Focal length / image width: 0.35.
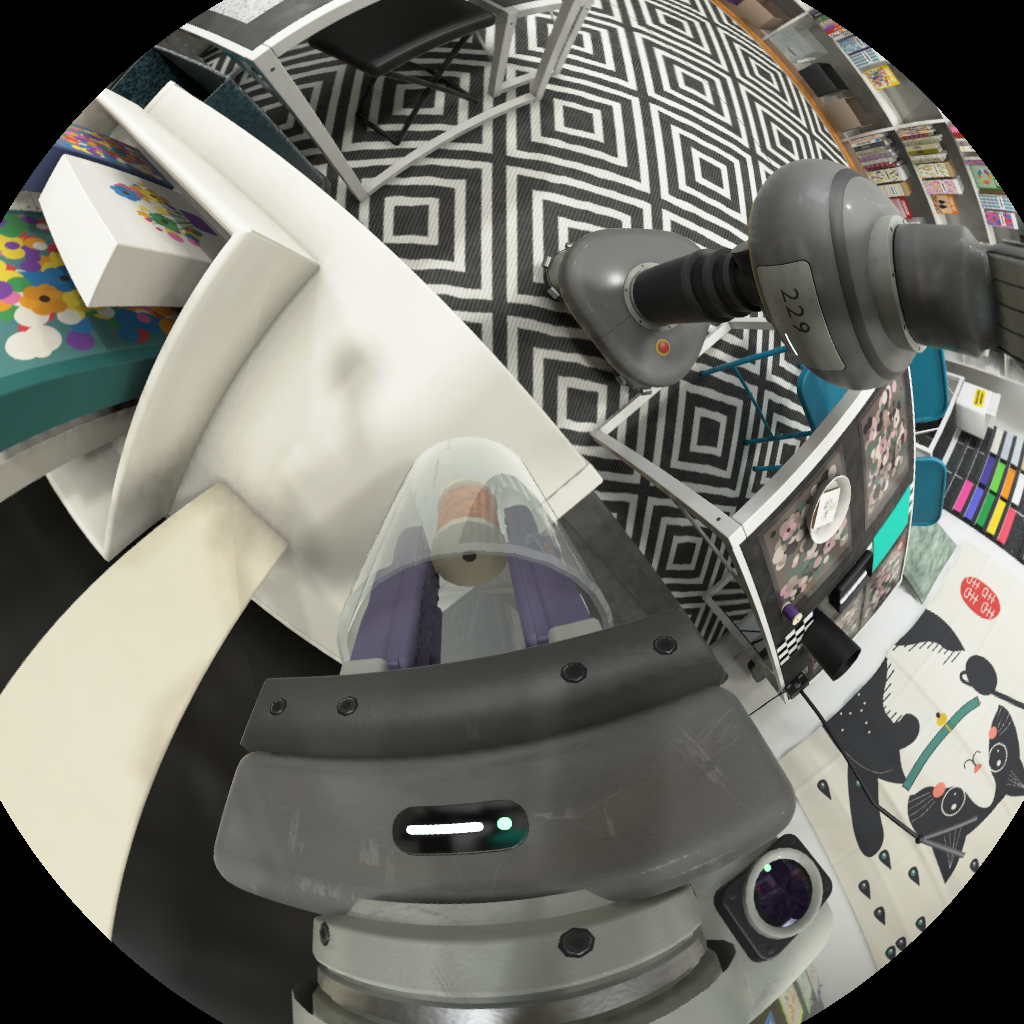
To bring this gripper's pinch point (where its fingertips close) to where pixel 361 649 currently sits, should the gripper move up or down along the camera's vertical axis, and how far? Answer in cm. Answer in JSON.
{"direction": "down", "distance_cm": 2.2}

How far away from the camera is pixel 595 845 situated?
29 millimetres

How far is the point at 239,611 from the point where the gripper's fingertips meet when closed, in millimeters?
146

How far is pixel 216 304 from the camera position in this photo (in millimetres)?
102

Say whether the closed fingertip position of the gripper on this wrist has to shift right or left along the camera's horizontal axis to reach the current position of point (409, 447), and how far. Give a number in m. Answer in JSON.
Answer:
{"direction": "left", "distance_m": 0.046}

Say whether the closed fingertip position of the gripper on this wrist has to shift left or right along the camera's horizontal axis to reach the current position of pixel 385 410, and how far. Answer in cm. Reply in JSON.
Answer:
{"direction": "left", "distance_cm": 6.0}

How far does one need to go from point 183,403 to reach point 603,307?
893mm

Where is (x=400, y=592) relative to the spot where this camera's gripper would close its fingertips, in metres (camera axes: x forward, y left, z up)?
(-0.048, 0.016, -0.011)

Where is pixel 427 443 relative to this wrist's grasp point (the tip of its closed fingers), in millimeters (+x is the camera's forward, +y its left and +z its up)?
(63, 35, 57)

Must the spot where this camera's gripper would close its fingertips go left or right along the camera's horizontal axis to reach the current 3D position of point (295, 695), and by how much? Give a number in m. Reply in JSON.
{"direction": "left", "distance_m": 0.027}

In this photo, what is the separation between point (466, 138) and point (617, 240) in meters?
0.666

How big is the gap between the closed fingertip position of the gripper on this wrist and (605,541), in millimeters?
763

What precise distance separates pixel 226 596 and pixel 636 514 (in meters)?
1.368

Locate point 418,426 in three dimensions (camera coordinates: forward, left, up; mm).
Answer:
(210, 58, 53)

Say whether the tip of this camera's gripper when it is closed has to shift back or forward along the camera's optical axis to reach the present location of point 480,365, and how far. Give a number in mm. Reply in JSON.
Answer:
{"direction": "forward", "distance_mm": 47}

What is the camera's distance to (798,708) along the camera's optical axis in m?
1.194

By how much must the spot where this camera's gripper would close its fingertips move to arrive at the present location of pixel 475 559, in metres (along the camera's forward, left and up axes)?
(-0.008, -0.003, -0.006)

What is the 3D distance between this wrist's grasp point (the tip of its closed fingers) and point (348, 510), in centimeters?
12.1

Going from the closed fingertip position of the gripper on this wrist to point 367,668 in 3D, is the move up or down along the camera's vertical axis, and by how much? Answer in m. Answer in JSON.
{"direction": "down", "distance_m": 0.024}

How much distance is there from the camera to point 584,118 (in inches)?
26.08
